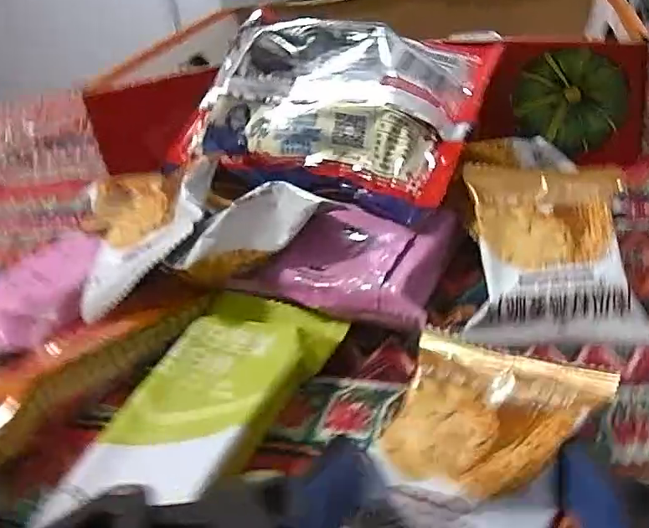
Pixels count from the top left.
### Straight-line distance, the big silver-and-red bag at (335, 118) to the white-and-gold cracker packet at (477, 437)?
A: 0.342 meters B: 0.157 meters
B

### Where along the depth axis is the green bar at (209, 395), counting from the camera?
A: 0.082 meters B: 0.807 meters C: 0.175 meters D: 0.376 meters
C

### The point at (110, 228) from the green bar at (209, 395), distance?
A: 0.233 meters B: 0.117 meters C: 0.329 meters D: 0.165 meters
B

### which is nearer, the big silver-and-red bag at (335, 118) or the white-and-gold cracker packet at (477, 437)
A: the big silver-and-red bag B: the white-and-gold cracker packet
B

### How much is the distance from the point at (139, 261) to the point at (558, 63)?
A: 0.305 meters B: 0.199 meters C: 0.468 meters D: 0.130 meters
B

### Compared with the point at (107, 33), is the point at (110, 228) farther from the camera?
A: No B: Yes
A

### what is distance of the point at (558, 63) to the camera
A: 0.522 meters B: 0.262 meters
B

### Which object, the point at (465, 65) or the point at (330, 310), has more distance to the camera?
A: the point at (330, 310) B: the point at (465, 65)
B

